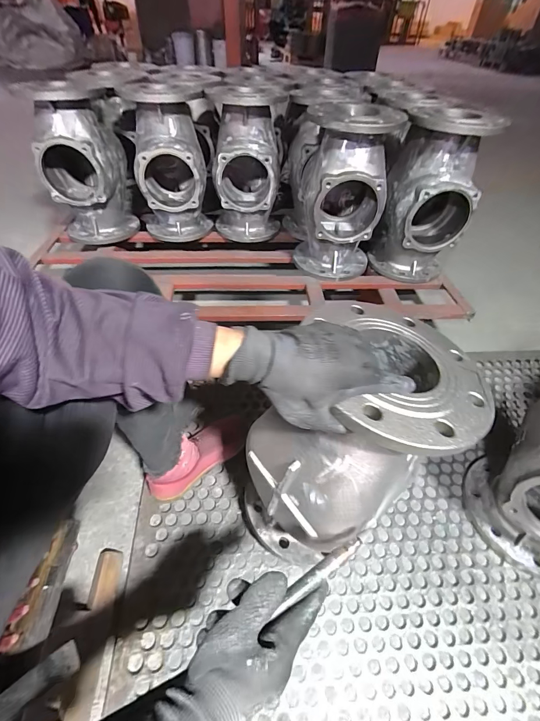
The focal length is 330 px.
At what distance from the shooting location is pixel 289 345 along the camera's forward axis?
302 millimetres

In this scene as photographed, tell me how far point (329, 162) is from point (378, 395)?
64.8cm

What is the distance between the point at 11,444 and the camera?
28.4cm

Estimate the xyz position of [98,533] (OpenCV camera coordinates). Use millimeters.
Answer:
(-299, 301, 573)

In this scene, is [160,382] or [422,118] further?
[422,118]

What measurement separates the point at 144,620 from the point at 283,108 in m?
1.375

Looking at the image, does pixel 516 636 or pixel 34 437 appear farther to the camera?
pixel 516 636

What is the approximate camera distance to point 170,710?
23.5cm

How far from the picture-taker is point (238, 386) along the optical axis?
0.768 m

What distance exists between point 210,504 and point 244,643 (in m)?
0.360

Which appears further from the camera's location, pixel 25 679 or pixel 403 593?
pixel 403 593

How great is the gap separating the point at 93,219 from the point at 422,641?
1272 mm

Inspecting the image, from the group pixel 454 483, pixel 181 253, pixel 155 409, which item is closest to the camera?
pixel 155 409

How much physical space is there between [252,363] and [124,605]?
474mm

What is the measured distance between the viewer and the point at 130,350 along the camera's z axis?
250 millimetres

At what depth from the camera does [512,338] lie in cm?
101.5

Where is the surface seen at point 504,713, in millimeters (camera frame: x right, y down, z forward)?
(315, 474, 442)

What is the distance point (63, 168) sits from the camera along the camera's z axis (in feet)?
3.306

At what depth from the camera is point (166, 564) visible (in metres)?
0.540

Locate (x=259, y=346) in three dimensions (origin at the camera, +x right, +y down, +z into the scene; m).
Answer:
(-0.009, -0.012, 0.287)

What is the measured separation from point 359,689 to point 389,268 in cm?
89.5

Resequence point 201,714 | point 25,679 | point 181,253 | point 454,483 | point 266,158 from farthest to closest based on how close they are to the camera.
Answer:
point 181,253
point 266,158
point 454,483
point 25,679
point 201,714

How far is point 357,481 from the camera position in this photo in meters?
0.344
